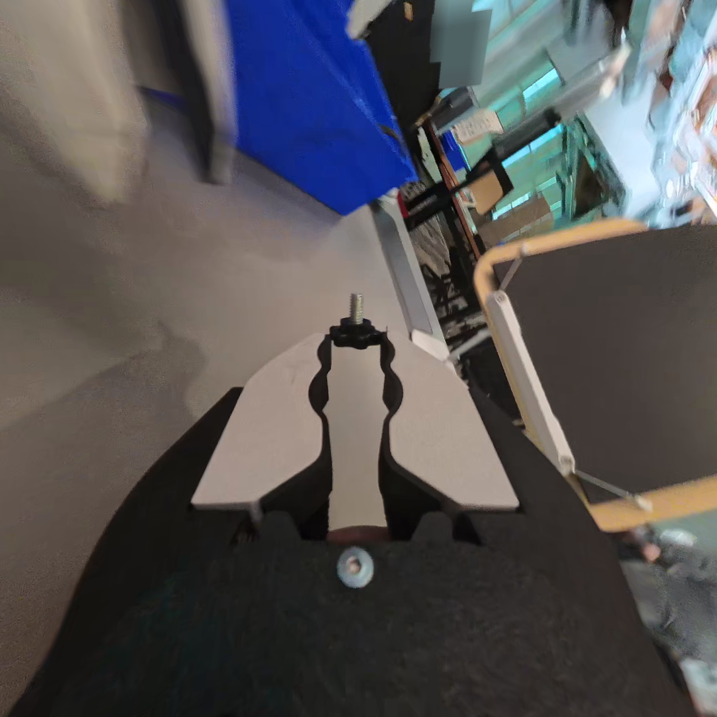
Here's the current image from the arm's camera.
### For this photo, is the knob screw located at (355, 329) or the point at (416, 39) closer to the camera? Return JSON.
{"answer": "knob screw located at (355, 329)"}

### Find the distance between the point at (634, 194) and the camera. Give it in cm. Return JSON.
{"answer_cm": 407.1}

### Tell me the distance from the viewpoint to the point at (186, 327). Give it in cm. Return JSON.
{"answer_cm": 17.1}

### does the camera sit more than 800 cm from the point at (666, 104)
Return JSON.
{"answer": false}

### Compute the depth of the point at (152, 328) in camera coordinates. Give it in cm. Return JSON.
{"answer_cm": 15.6}

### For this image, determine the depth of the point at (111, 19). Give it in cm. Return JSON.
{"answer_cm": 10.3}

